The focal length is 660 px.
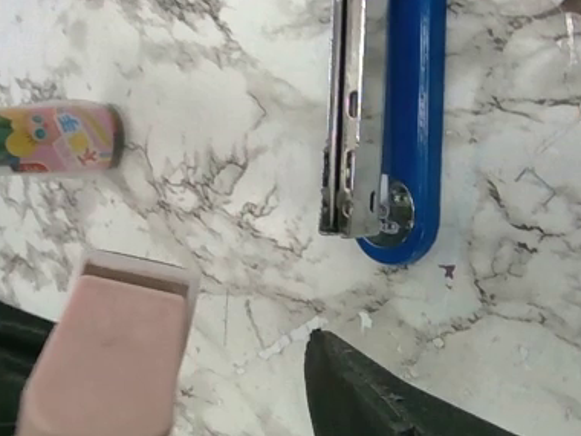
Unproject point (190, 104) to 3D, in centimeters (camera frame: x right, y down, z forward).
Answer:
(-5.6, -6.2, 36.4)

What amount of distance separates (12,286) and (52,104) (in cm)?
27.0

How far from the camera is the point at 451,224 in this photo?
255mm

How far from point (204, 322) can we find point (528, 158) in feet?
0.67

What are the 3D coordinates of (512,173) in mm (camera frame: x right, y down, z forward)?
(72, -14, 238)

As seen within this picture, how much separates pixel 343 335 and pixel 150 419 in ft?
0.65

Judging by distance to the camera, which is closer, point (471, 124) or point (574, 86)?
point (574, 86)

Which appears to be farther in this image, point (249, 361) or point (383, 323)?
point (249, 361)

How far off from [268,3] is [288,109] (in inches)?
1.96

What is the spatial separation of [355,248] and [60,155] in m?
0.20

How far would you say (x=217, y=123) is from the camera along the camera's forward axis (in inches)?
13.75

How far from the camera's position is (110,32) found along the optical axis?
0.42m

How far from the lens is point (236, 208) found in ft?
1.13

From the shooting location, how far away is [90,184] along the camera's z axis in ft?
1.50

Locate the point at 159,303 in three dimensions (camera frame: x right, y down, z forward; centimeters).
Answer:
(-2.6, 1.7, 13.1)

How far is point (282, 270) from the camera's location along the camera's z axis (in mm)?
322

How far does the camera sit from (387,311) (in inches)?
11.01

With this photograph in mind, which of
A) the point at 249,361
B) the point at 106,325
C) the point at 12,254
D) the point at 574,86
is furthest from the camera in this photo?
the point at 12,254

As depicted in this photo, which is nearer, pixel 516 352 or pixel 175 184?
pixel 516 352

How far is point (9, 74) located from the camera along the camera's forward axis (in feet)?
1.81

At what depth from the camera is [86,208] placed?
468 millimetres

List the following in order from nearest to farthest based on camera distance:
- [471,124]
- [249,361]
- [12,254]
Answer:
[471,124], [249,361], [12,254]
